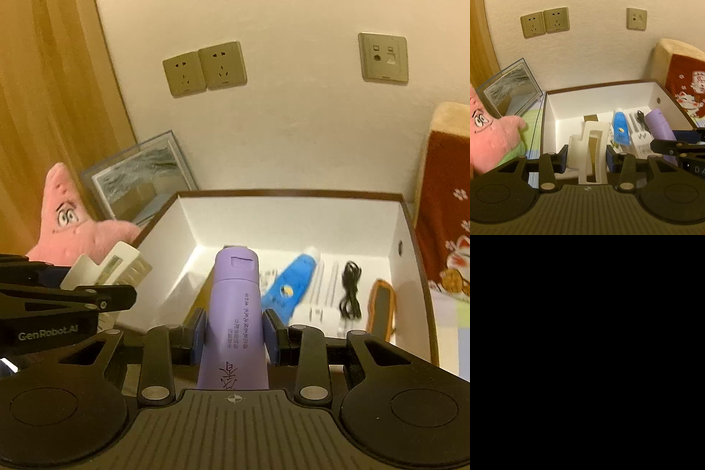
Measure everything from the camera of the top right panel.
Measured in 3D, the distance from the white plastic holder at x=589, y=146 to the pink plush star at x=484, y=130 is 23.8 centimeters.
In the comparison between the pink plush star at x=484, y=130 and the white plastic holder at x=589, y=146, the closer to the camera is the white plastic holder.
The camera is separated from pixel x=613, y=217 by 4.1 centimeters.
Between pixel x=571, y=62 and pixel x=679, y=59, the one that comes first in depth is pixel x=679, y=59.
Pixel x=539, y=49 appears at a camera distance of 42.7 centimeters.
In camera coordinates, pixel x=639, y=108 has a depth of 44.6 centimeters.
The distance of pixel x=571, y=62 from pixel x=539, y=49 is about 13.3 centimeters.
